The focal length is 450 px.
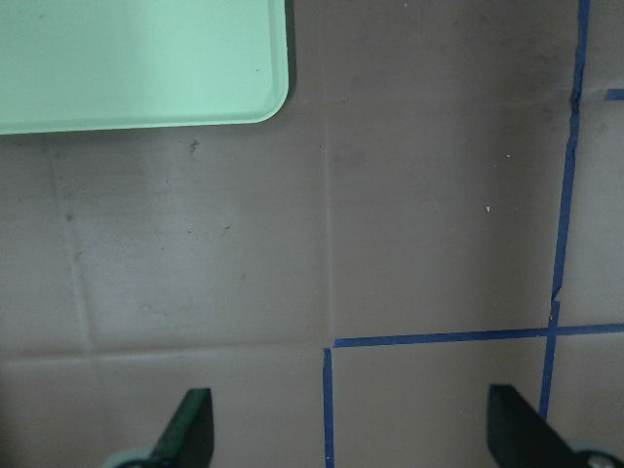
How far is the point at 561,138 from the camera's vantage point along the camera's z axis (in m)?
0.424

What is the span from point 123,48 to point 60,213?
0.164 m

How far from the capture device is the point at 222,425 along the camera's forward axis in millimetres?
492

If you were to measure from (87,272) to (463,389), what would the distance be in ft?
1.346

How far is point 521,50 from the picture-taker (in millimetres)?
403

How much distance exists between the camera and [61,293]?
447 millimetres

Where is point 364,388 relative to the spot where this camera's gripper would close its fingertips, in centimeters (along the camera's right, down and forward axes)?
(3.9, 11.0, 32.6)

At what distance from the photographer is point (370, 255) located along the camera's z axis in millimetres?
448

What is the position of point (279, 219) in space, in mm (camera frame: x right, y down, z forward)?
(-37, -11, 435)

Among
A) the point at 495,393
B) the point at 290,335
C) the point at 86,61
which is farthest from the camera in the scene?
the point at 290,335

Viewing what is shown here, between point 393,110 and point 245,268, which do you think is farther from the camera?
point 245,268

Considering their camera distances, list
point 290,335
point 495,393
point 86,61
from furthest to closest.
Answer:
point 290,335 > point 86,61 > point 495,393

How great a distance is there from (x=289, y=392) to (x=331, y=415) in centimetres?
5.6

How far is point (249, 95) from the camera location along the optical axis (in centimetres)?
40.3

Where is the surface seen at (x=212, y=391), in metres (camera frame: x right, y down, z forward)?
(-0.113, 0.171, 0.481)

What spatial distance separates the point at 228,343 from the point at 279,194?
6.53 inches

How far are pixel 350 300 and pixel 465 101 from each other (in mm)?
220

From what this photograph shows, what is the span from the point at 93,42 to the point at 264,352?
33.1cm

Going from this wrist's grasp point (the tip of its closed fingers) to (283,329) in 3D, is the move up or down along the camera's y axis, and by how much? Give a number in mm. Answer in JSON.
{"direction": "down", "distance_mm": 41}

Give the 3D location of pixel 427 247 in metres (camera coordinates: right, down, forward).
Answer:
(0.109, 0.016, 0.448)

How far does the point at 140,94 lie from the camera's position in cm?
39.8

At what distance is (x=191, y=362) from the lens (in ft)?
1.546

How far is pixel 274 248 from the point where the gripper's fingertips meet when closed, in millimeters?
291

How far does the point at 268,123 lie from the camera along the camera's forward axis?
1.349 ft

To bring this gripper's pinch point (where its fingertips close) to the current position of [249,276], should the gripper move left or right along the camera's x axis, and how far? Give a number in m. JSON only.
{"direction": "left", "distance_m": 0.079}

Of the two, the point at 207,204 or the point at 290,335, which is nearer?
the point at 207,204
